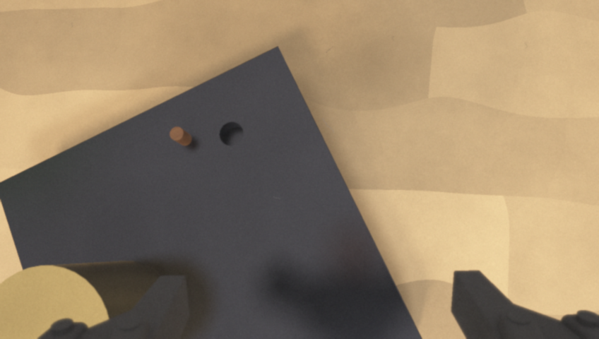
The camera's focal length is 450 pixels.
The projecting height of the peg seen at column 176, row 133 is 1.2 cm.
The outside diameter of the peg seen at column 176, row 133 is 0.7 cm.
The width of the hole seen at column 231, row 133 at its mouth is 1.3 cm.
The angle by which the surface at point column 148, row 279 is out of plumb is 0°.
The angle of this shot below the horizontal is 78°.
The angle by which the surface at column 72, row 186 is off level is 0°.
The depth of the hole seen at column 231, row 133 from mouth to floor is 1.0 cm.
